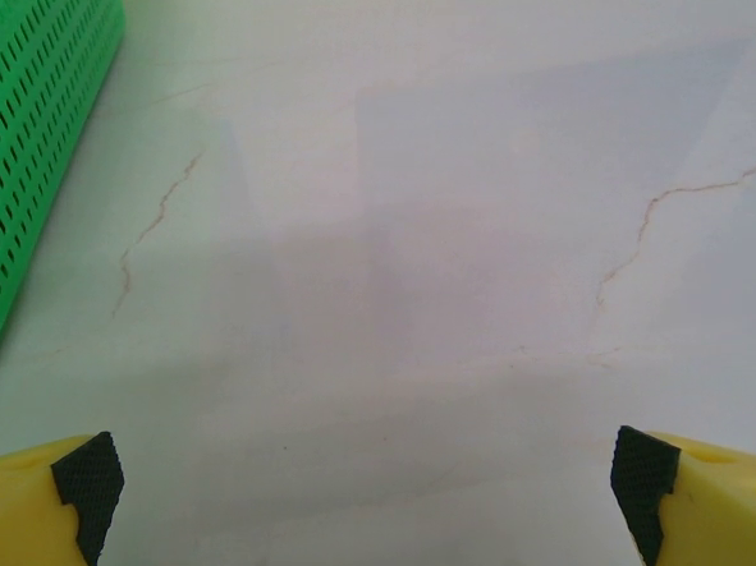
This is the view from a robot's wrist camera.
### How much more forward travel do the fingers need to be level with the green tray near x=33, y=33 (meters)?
0.149 m

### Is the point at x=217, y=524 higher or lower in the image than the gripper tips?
lower

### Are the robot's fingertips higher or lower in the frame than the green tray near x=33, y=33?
lower

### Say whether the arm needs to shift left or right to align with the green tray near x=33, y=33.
left

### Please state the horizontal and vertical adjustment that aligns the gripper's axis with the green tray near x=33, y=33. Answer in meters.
left by 0.130 m; up by 0.072 m

